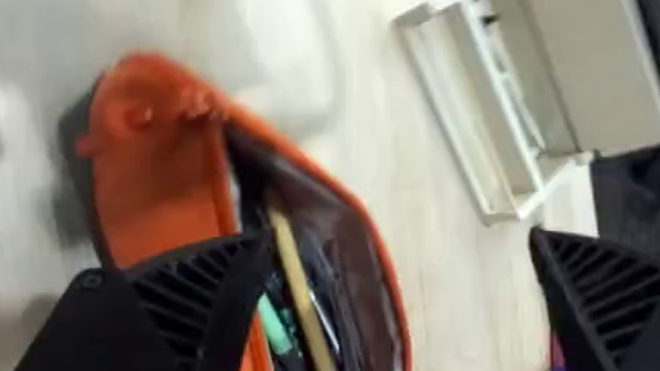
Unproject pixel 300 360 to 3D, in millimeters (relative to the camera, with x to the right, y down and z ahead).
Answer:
(-16, 99, 320)

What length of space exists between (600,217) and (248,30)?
2102 mm

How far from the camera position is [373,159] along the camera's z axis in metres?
0.41

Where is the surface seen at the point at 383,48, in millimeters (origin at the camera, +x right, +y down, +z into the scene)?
(41, -104, 426)

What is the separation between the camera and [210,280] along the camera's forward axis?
17.2cm

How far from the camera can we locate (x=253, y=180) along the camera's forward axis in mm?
315

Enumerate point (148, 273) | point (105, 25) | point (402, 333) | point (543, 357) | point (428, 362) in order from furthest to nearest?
point (543, 357), point (428, 362), point (105, 25), point (402, 333), point (148, 273)

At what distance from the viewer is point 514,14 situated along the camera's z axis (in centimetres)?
46.4

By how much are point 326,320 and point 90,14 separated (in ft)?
0.69

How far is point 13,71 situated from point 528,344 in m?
0.43

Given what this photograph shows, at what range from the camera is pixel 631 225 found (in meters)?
2.23

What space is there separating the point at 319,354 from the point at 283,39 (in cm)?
20.2

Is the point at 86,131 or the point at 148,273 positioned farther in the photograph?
the point at 86,131

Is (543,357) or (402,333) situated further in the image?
(543,357)

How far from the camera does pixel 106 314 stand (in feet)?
0.49

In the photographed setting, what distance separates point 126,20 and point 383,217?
20.8cm

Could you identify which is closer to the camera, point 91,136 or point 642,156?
point 91,136

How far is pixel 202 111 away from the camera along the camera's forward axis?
24.6 centimetres

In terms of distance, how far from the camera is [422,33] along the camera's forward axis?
43.2 centimetres

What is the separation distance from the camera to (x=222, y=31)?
0.36 metres

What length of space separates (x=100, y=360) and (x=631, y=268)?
5.45 inches

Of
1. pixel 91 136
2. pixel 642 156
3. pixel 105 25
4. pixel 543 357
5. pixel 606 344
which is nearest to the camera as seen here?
pixel 606 344

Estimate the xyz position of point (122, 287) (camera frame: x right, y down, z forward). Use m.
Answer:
(-0.055, 0.027, 0.159)
